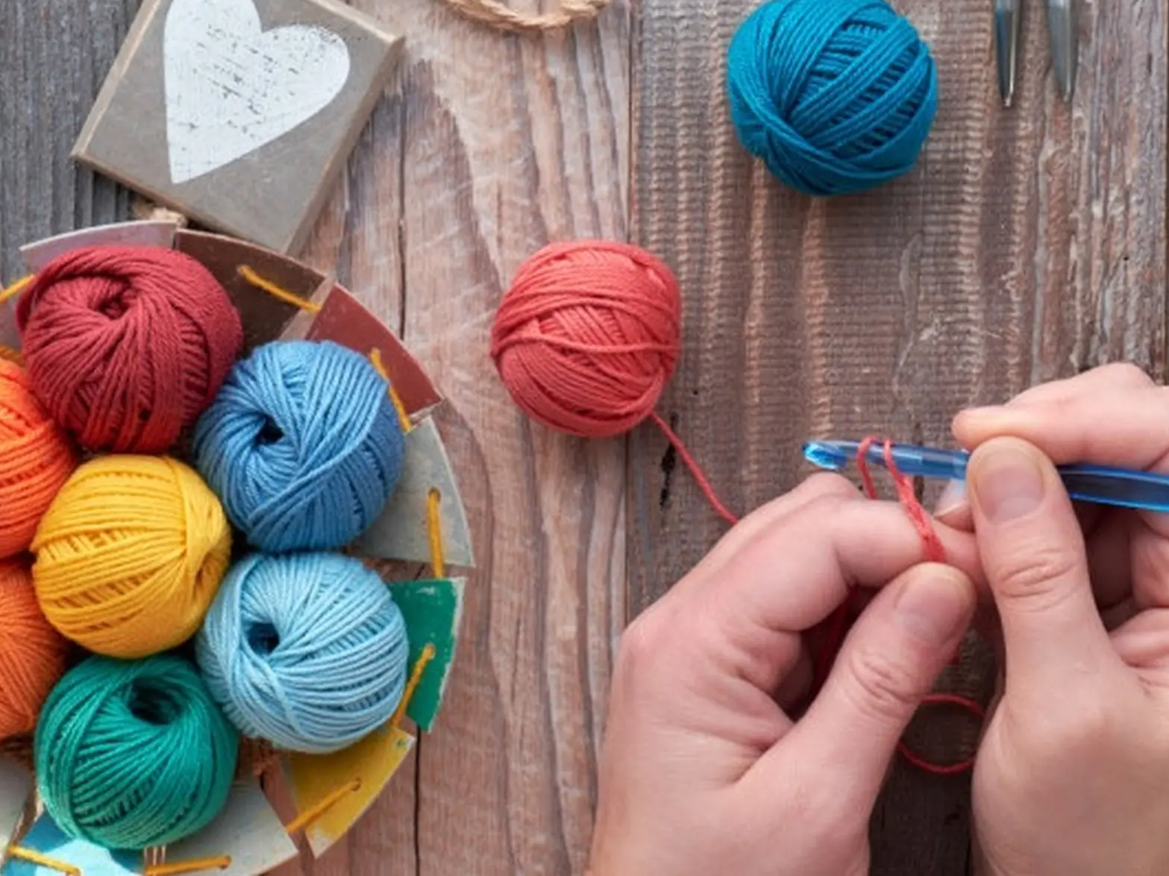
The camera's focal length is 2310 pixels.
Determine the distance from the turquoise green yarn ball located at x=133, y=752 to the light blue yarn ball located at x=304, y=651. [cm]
5.3
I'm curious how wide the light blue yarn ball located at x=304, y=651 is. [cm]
5.6
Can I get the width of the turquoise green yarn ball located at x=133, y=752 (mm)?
54
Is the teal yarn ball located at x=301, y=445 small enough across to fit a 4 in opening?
Yes.
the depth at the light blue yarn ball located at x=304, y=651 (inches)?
24.0
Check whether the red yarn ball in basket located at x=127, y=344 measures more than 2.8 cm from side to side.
Yes.
